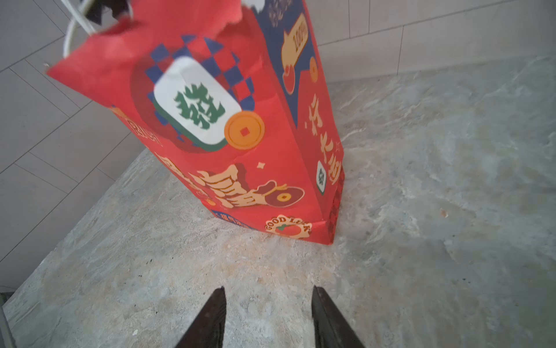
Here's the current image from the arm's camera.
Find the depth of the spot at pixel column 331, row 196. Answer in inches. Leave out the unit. 9.4
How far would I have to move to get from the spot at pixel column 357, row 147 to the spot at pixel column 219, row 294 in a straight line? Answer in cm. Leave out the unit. 32.3
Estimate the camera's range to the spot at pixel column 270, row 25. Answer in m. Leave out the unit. 0.115
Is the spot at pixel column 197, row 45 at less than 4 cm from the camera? Nope
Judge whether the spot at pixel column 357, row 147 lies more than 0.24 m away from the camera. Yep
